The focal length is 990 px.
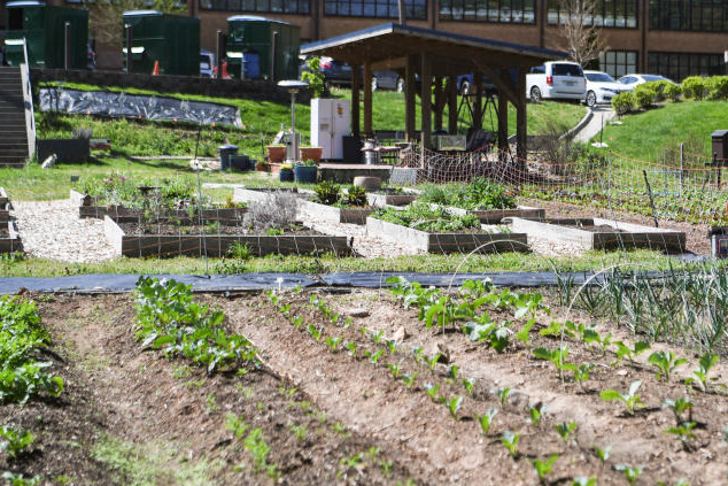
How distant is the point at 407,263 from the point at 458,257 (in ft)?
2.70

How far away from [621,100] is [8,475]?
31.9 metres

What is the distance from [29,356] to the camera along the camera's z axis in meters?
5.80

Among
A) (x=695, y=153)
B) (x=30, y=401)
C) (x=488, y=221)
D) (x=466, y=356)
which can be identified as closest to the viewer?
(x=30, y=401)

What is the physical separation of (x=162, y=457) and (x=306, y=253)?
655 cm

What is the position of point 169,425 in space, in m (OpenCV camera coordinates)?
(-1.01, 0.95, 5.21)

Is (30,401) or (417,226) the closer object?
(30,401)

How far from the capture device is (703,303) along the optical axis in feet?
21.0

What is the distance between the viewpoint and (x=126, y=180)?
18.5m

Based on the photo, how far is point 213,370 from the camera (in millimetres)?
5790

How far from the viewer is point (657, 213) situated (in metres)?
16.0

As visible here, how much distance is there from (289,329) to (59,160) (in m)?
18.5

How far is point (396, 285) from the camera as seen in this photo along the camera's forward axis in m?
8.03

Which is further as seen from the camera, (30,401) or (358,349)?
(358,349)

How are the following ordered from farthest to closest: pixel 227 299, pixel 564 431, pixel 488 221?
pixel 488 221 → pixel 227 299 → pixel 564 431

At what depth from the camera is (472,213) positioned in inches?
551

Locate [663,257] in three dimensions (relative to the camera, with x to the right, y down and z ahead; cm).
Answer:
(337, 17, 1094)

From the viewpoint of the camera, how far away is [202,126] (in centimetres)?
2959

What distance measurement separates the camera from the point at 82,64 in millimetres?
34049

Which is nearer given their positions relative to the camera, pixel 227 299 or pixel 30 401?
pixel 30 401

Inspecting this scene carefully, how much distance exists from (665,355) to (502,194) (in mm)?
10807

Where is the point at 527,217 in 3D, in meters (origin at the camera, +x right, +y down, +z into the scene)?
(2.39, -0.37, 14.29)

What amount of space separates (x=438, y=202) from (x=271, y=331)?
26.7ft
